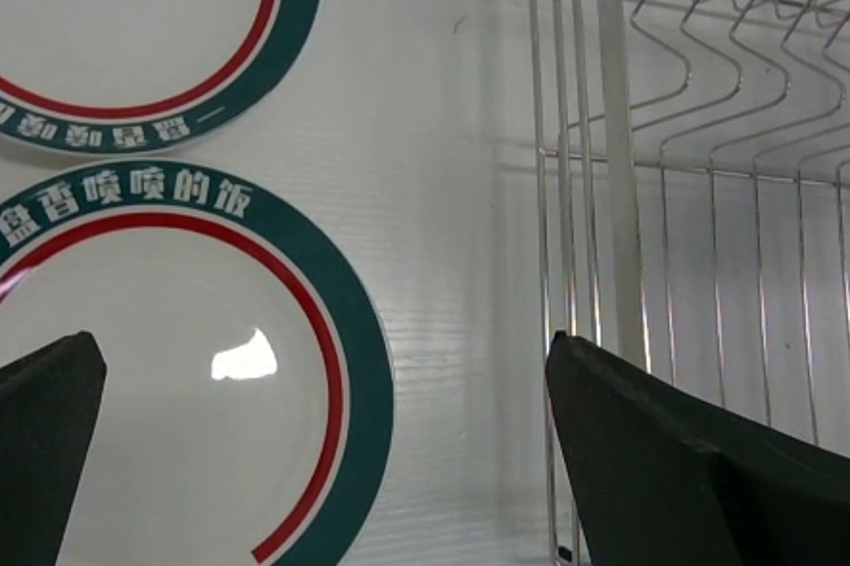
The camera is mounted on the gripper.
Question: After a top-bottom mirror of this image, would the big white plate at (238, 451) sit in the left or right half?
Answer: left

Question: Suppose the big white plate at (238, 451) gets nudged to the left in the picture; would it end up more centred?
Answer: no

